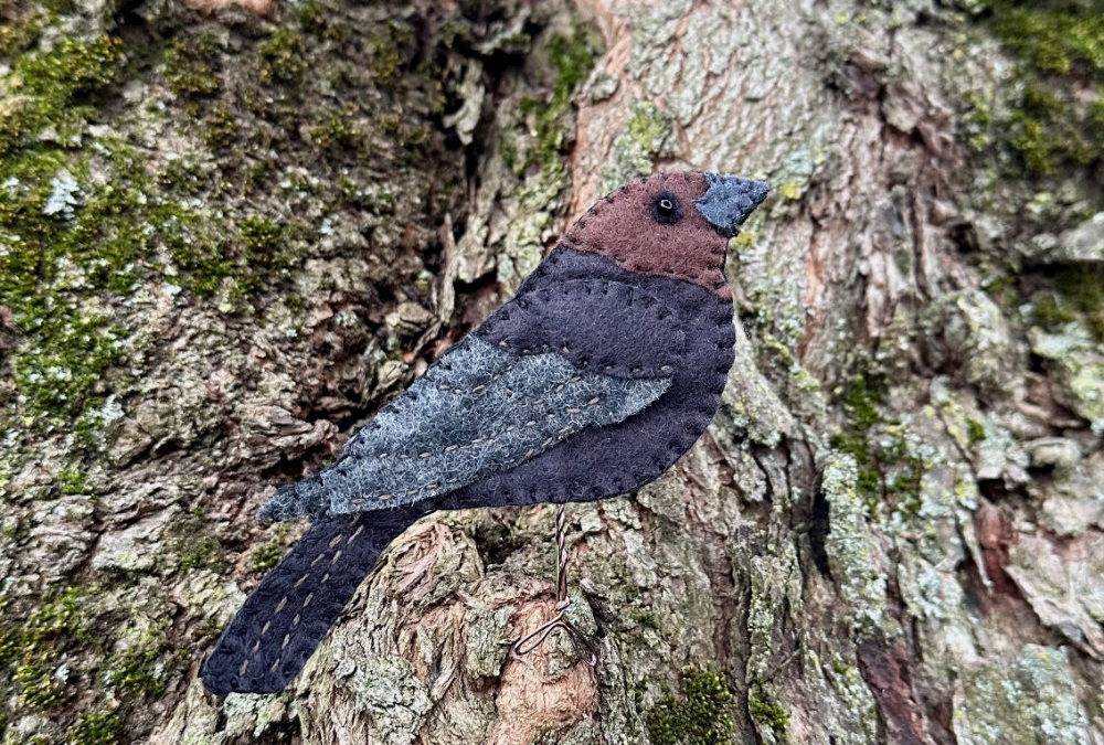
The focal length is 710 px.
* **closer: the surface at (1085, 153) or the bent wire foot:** The bent wire foot
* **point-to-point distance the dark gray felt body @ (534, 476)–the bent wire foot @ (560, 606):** 0.025 metres
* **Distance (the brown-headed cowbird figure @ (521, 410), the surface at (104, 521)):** 0.080 metres
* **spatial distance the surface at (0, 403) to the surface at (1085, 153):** 0.249 metres
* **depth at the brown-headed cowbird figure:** 0.121 metres
